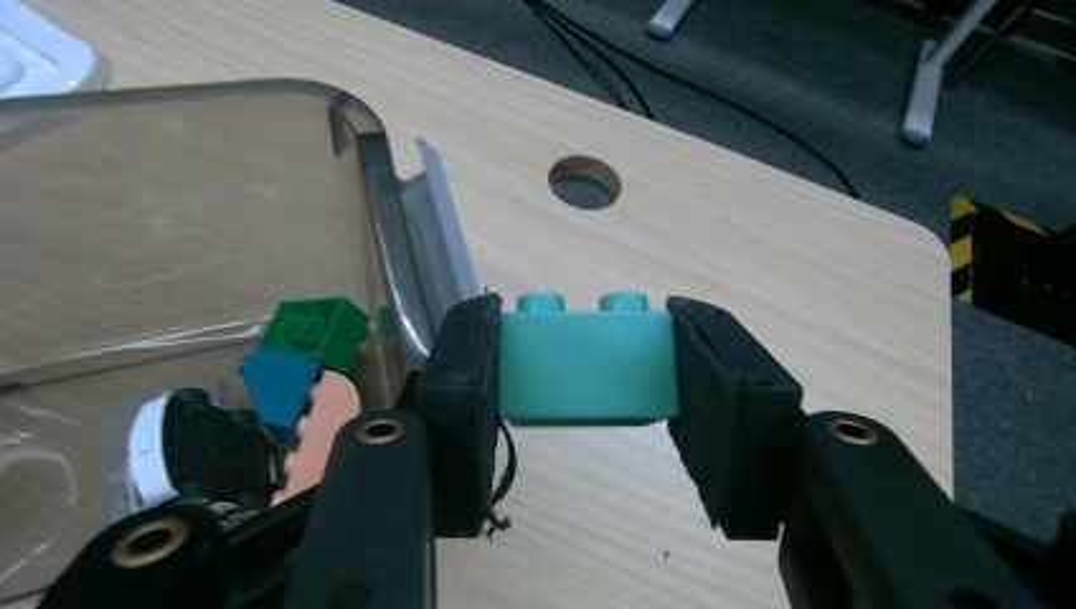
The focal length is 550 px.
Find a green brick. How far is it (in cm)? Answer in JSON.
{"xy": [315, 331], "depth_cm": 25.5}
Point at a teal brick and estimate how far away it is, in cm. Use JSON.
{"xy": [584, 359], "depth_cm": 9.5}
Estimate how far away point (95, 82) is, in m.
0.355
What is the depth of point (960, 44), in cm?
175.1
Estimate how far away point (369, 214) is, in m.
0.176
